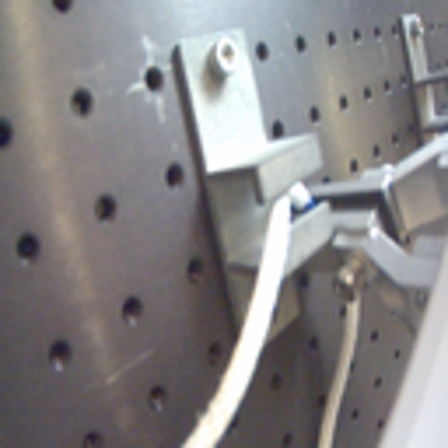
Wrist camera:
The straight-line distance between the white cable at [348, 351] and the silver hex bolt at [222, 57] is 4.6 inches.
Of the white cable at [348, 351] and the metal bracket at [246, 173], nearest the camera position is the metal bracket.
